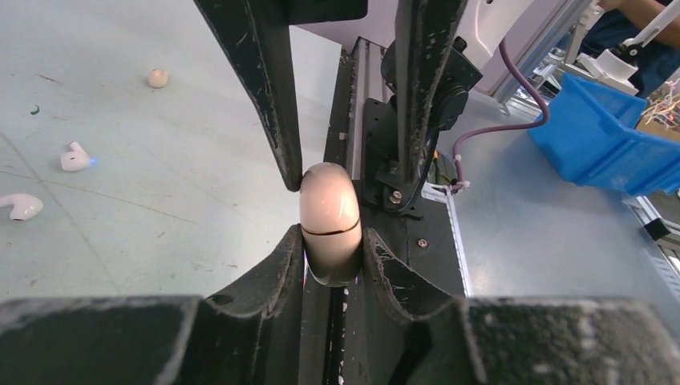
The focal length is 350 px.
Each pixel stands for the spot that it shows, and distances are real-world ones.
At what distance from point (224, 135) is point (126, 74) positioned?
0.123 meters

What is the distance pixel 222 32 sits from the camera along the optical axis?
0.349 ft

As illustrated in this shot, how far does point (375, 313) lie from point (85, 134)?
0.314 m

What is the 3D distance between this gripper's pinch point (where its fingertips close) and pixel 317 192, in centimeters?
3.0

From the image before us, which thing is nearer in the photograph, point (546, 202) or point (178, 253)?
point (178, 253)

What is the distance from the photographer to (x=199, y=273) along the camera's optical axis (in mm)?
249

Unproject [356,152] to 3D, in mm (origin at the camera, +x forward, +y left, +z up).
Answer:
(406, -16, 48)

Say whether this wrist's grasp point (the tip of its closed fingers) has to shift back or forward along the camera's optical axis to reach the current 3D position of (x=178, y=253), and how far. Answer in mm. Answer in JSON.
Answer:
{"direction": "forward", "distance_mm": 104}

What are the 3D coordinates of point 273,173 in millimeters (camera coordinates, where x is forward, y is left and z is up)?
(339, 68, 19)

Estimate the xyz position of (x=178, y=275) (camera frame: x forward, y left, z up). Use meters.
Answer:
(0.243, 0.116, -0.058)

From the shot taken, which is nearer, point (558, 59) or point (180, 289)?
point (180, 289)

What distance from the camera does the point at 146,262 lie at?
24.0 centimetres

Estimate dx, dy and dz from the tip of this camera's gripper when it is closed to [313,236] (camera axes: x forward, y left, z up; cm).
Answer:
(-2.7, 0.8, 0.2)

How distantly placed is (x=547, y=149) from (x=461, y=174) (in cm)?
25.1

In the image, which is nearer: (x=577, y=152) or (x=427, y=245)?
(x=427, y=245)

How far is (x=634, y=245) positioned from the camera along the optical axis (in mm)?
502

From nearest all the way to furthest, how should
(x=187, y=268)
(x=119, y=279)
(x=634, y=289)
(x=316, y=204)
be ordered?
(x=316, y=204) → (x=119, y=279) → (x=187, y=268) → (x=634, y=289)

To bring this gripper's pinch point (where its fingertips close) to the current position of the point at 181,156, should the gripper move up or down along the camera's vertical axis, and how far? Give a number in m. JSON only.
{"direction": "up", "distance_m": 0.052}

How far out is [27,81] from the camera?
304 mm

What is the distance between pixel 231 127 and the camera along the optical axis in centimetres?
36.1

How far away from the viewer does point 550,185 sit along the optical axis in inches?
20.80

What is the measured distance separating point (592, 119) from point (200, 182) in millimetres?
550

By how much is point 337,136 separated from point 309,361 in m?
0.267

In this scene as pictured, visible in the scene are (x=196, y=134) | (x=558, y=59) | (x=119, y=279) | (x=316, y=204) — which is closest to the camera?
(x=316, y=204)

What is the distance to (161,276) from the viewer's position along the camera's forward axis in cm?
23.8

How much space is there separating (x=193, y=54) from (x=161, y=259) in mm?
282

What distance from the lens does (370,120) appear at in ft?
1.453
